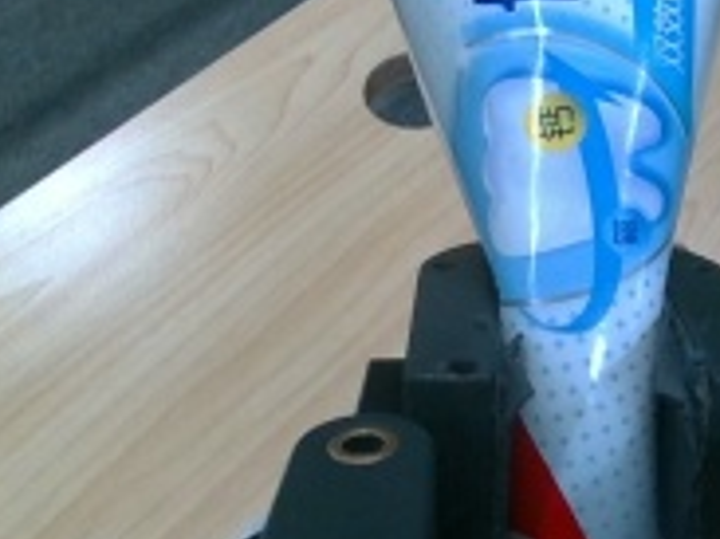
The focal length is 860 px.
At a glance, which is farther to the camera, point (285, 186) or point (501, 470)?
point (285, 186)

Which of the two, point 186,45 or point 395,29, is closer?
point 395,29

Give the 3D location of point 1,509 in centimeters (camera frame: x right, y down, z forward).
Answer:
(-11.9, 8.2, 30.8)

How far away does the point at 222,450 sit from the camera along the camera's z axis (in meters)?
0.308

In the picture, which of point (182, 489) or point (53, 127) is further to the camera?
point (53, 127)

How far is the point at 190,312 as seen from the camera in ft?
1.126

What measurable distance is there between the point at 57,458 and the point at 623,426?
0.269 meters

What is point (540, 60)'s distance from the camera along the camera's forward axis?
8.8 cm

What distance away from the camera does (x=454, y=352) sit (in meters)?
0.084

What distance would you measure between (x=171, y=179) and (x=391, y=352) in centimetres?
13.0

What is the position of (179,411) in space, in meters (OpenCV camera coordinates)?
(-0.063, 0.051, 0.319)

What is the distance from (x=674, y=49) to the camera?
8.7cm

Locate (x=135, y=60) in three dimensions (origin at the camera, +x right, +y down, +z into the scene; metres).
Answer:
(-0.320, -0.303, 1.355)

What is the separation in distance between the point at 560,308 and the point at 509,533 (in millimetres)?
24

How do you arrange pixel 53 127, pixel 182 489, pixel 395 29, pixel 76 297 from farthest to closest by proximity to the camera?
pixel 53 127 → pixel 395 29 → pixel 76 297 → pixel 182 489

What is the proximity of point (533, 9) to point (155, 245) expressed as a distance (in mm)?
293

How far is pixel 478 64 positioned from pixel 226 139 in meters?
0.312

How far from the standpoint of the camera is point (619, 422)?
3.38 inches

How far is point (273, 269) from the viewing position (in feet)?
1.146

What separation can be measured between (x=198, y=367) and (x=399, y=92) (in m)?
0.163

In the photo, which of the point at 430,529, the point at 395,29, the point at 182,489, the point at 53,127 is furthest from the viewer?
the point at 53,127

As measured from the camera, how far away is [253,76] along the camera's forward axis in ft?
1.356

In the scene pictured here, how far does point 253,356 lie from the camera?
328 millimetres
